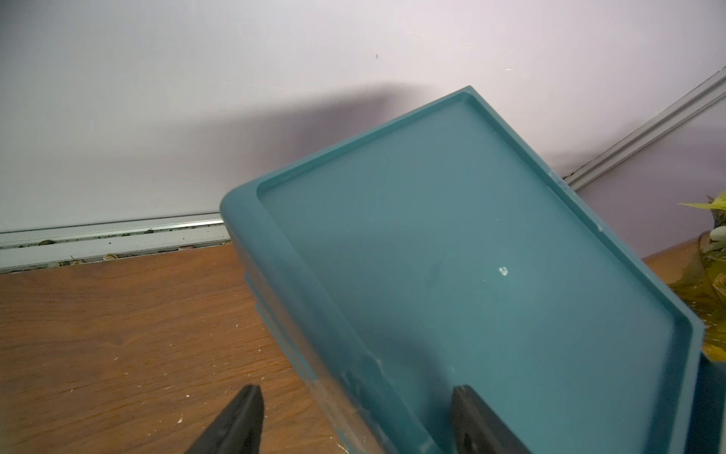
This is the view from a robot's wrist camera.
(1) Depth of the point at (143, 15) from the viewer?
Solution: ~154 mm
(2) Quick one: depth of the point at (501, 390)?
Solution: ~101 mm
(3) is the point at (185, 230) further away than 160 mm from cam
(Y/N)
Solution: Y
(4) Compare the point at (244, 254) with the point at (397, 85): which one is closer to the camera?
Solution: the point at (244, 254)
(5) need distance the point at (106, 328) to the point at (244, 254)
Solution: ~266 mm
(6) Tell me the distance from the camera to the point at (147, 212).
Solution: ~290 mm
(7) Quick check: how far is the point at (143, 15) from the point at (147, 212)?
Solution: ~203 mm
(8) Depth of the point at (106, 328) from the viewer?
Solution: ~251 mm
